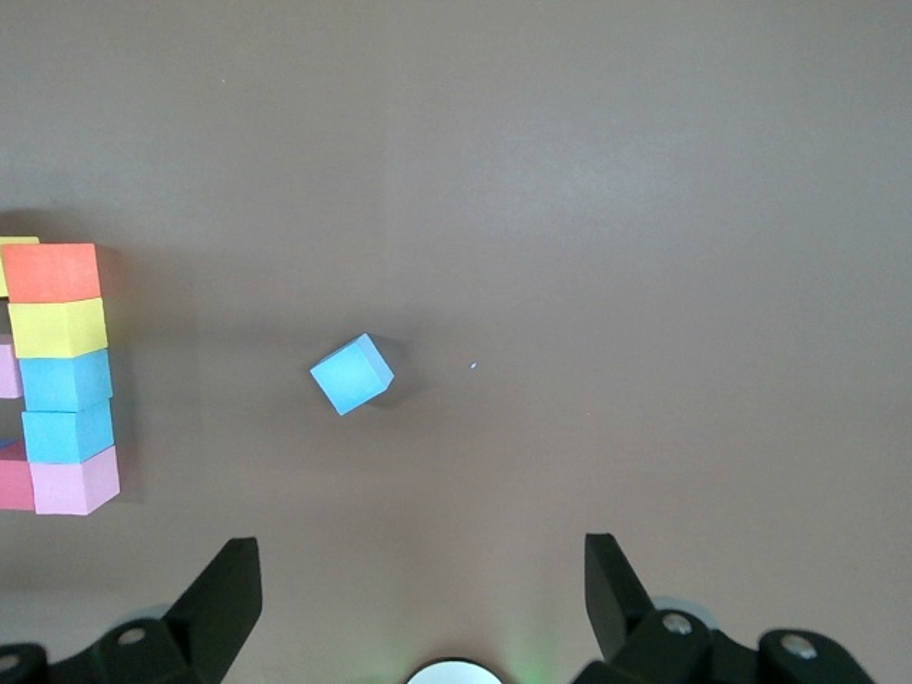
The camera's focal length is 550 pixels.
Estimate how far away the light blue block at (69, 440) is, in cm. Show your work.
Real span: about 5.8 cm
Opposite edges: (66, 413), (72, 464)
Apparent span = sqrt((72 - 66)^2 + (464 - 413)^2) = 51 px
Depth = focal length * real span / apparent span = 550 * 5.8 / 51 = 62.5 cm
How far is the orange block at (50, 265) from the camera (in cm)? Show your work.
Real span: about 6.1 cm
Opposite edges: (50, 244), (50, 302)
Apparent span = 302 - 244 = 58 px
Depth = focal length * real span / apparent span = 550 * 6.1 / 58 = 57.8 cm
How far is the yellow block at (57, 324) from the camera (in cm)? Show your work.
Real span: about 5.7 cm
Opposite edges: (56, 304), (60, 356)
Apparent span = sqrt((60 - 56)^2 + (356 - 304)^2) = 52 px
Depth = focal length * real span / apparent span = 550 * 5.7 / 52 = 60.3 cm
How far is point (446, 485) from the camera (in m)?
0.668
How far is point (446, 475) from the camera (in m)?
0.666
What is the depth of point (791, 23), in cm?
56.1
